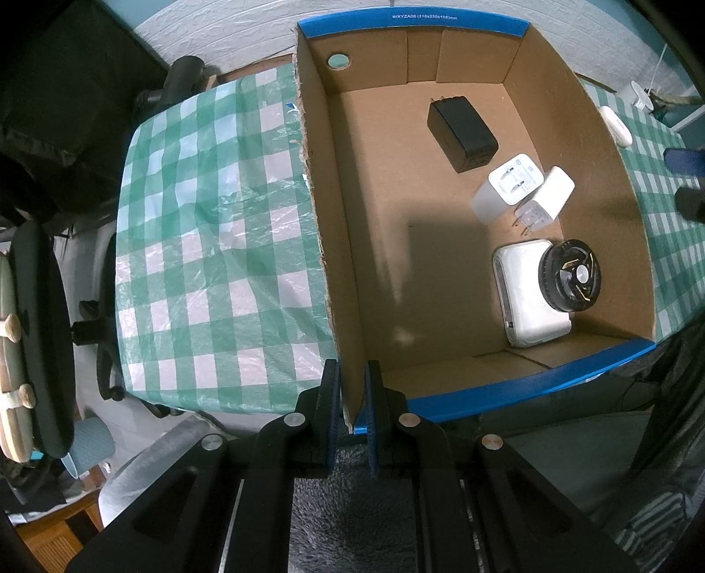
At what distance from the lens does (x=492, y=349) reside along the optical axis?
216 millimetres

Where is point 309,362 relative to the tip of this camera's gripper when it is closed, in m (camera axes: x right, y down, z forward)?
(-0.037, 0.023, 0.105)

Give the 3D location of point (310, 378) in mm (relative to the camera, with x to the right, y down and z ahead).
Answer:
(-36, 73, 234)

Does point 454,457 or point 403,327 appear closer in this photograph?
point 454,457

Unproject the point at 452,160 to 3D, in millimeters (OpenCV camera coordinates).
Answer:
(95, -127, 215)

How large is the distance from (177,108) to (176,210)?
0.545 feet

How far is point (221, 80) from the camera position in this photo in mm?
262

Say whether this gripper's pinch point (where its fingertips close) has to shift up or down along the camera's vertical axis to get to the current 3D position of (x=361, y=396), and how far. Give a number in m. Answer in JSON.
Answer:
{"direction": "down", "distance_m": 0.022}

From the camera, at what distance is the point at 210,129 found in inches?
9.90

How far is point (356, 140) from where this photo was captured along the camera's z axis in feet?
0.77

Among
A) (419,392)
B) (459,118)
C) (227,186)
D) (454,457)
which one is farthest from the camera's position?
(227,186)

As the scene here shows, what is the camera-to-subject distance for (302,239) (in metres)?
0.24

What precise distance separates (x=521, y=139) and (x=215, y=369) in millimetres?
408

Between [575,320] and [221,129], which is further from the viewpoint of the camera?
[221,129]

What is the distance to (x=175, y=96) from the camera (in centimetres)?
26.3

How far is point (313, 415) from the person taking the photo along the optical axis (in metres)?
0.08

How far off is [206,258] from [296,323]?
0.405 ft

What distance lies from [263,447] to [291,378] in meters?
0.18

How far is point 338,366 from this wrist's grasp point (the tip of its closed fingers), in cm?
1.9

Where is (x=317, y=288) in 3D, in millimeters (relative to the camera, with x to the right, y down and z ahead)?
(-30, -8, 241)

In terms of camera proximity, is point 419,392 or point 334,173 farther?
point 334,173

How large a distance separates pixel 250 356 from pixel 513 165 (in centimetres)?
28.4

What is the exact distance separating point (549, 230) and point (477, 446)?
0.24 meters

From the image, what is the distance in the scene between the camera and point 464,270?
0.22 metres

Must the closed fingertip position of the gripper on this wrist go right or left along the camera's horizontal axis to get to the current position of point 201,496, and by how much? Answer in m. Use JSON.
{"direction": "left", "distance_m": 0.035}

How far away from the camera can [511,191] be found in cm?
16.2

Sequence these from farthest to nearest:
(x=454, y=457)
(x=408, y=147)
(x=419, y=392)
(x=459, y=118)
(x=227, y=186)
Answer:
(x=227, y=186)
(x=408, y=147)
(x=459, y=118)
(x=419, y=392)
(x=454, y=457)
